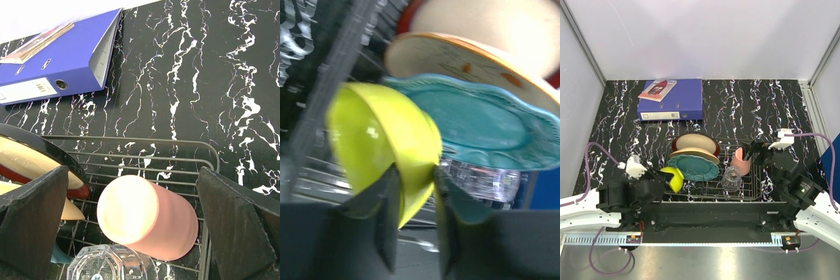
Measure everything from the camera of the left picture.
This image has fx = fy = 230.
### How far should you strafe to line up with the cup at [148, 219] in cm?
right by 1.4

